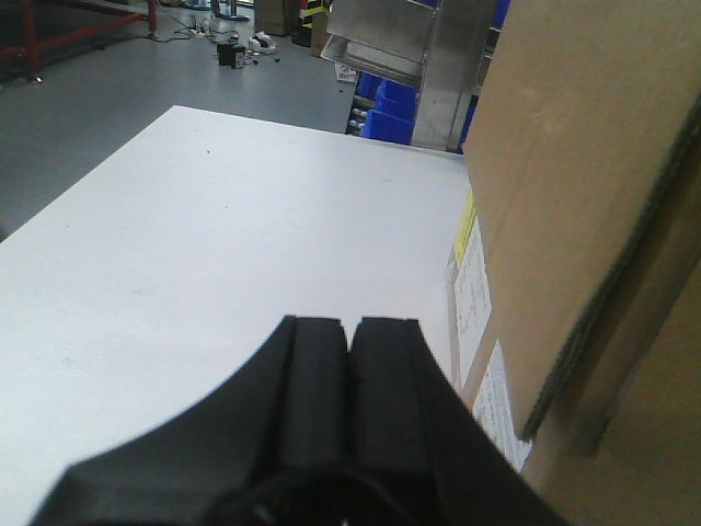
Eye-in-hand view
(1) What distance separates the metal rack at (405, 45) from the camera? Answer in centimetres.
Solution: 74.2
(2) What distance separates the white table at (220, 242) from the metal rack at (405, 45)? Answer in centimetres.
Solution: 43.5
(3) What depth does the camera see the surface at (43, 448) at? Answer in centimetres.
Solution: 26.9
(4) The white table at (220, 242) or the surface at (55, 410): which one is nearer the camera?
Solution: surface at (55, 410)
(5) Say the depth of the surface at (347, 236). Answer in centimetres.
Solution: 49.5
